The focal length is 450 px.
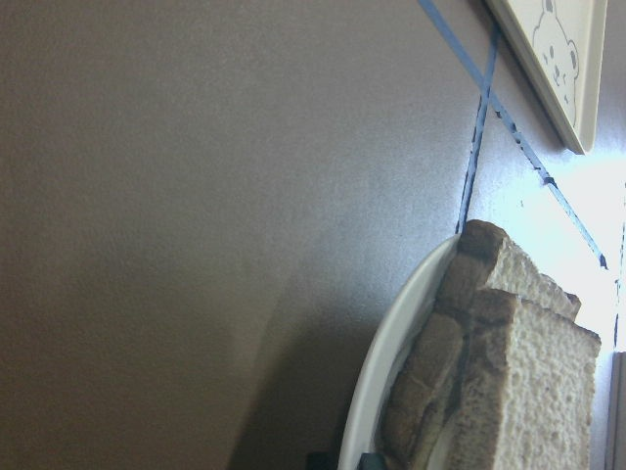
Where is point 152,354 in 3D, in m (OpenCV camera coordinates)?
(-0.046, 0.033, 0.129)

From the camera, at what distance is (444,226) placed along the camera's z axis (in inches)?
9.64

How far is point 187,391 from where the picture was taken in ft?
0.447

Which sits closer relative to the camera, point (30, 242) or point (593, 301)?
point (30, 242)

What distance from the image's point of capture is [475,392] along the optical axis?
0.155 metres

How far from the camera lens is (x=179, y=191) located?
0.135m

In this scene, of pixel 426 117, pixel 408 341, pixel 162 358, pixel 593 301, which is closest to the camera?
pixel 162 358

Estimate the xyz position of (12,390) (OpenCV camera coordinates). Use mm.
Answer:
(-70, 35, 105)

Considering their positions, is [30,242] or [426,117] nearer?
[30,242]

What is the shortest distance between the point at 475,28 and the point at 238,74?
188 mm

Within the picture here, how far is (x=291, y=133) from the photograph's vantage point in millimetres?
167

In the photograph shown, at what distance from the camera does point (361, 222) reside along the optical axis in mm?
195

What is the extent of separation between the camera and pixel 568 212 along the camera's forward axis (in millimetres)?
399

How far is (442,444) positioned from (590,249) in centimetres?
37.9

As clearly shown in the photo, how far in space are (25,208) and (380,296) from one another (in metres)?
0.142

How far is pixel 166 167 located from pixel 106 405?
6.7 centimetres

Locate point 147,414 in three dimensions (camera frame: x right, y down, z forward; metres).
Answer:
(-0.047, 0.050, 0.127)

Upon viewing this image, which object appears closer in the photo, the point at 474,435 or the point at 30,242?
the point at 30,242

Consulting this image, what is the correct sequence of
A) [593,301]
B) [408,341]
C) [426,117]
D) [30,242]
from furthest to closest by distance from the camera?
[593,301], [426,117], [408,341], [30,242]

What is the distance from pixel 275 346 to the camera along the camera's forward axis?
0.526 ft

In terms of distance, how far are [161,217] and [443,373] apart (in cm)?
10.9

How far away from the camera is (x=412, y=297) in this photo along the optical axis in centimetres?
16.3
